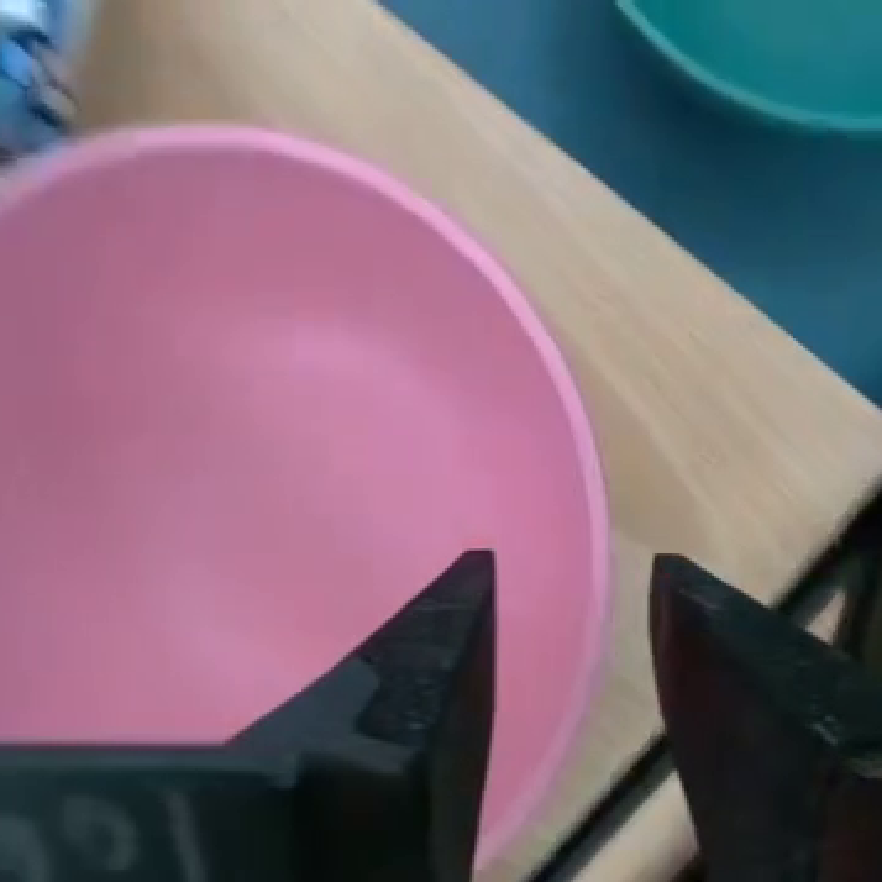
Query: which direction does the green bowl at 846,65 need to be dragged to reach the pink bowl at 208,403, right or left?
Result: left
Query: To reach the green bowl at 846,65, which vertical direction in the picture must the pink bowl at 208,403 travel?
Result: up
